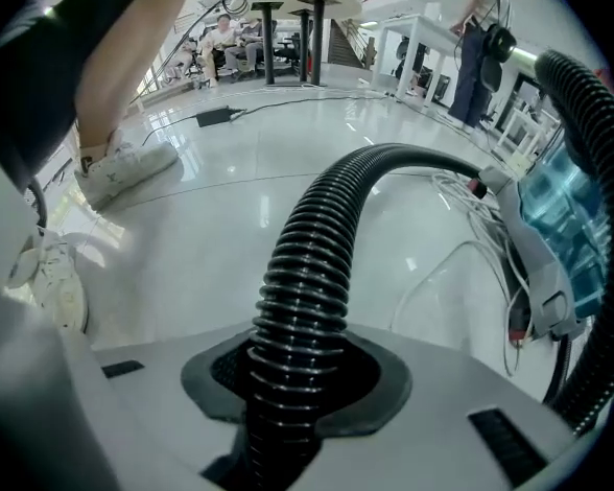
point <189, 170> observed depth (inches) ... 9.9
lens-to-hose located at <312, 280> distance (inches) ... 2.9
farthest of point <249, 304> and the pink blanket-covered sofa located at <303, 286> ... no pink blanket-covered sofa visible
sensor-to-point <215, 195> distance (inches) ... 8.5
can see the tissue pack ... NO
